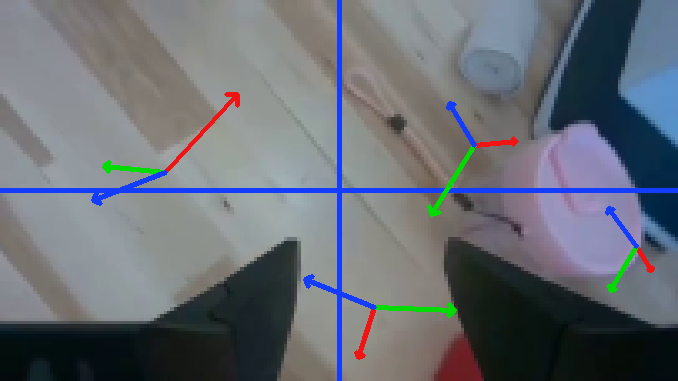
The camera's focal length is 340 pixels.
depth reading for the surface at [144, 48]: 22.5 cm
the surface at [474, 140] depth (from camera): 30.7 cm
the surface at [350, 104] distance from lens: 27.1 cm
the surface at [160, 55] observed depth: 22.8 cm
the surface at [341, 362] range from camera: 21.7 cm
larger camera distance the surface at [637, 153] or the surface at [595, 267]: the surface at [637, 153]
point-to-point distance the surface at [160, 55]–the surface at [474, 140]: 25.7 cm
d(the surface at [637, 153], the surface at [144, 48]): 38.4 cm
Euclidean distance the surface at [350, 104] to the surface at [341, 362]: 18.5 cm
